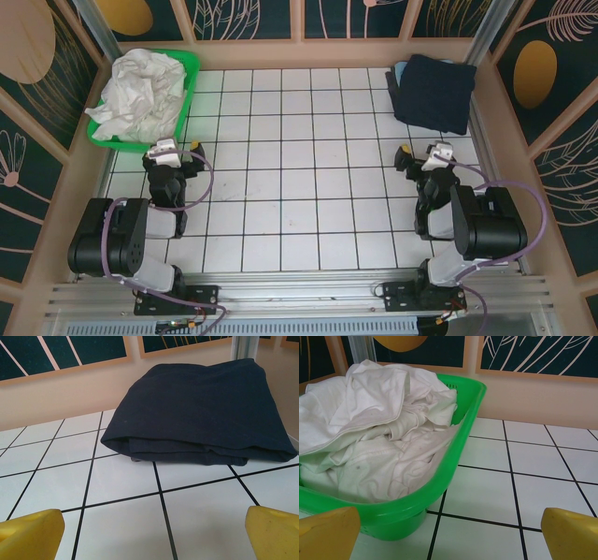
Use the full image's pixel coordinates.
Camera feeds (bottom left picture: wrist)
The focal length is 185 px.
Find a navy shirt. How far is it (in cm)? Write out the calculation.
Position in the image: (200, 415)
Edge pixels: (111, 420), (277, 410)
Size in pixels = sqrt((277 - 111)^2 + (420 - 410)^2) = 166 px
Actual size: about 22.0 cm
Depth = focal length * actual size / size in pixels = 185 * 22.0 / 166 = 24.5 cm
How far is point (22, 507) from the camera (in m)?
0.247
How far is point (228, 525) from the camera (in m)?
0.185
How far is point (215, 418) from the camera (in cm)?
23.5
